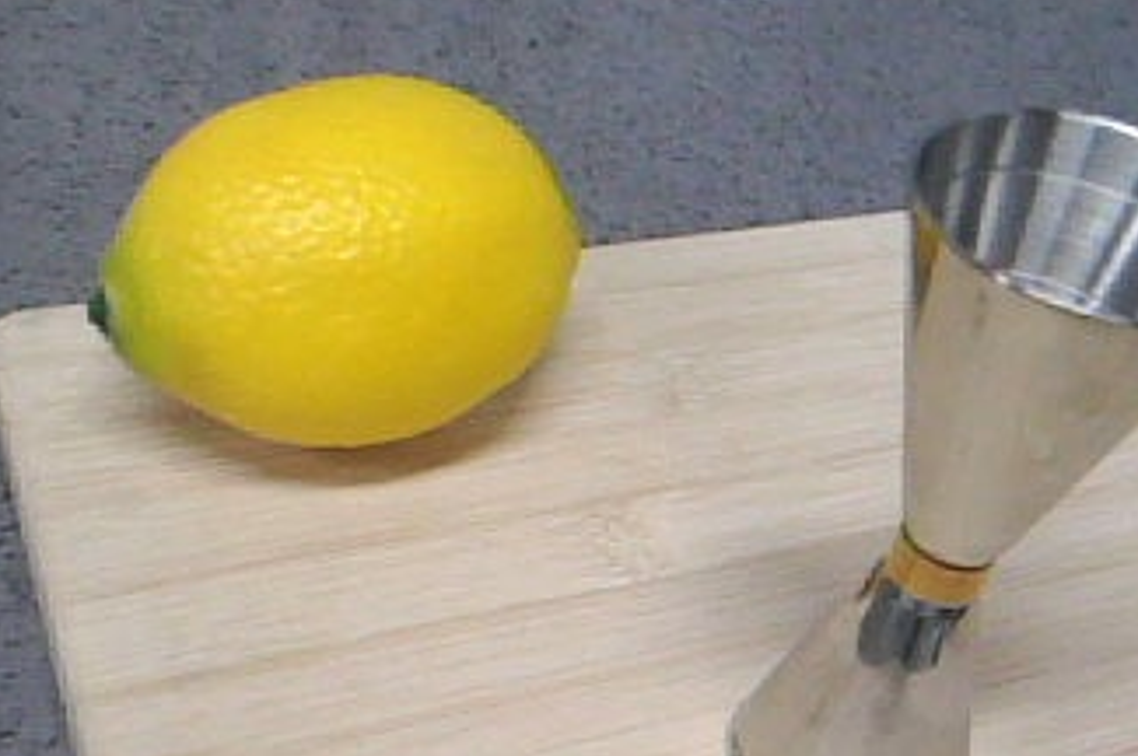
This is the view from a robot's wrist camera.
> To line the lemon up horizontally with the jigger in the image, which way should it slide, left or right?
right
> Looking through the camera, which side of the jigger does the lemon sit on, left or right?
left
